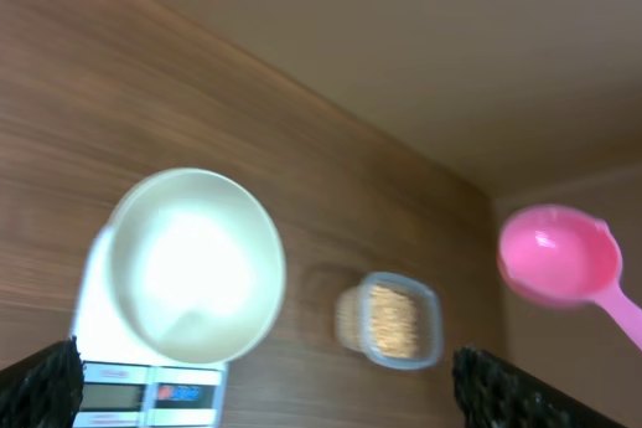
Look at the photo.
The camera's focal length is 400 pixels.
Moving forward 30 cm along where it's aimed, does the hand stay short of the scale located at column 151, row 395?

Nope.

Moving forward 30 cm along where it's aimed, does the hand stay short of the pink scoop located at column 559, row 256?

Nope.

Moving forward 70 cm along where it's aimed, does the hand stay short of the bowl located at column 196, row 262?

Nope.

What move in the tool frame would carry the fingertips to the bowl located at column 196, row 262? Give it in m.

Left by 0.08 m / down by 0.14 m / forward by 0.28 m.

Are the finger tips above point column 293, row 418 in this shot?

Yep.

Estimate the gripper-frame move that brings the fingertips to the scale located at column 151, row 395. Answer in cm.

Left by 12 cm / down by 23 cm / forward by 19 cm.

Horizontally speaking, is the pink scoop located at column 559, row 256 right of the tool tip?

Yep.

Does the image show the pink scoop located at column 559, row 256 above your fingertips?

Yep.

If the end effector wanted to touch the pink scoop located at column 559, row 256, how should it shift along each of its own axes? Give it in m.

Right by 0.21 m / down by 0.08 m / forward by 0.19 m.

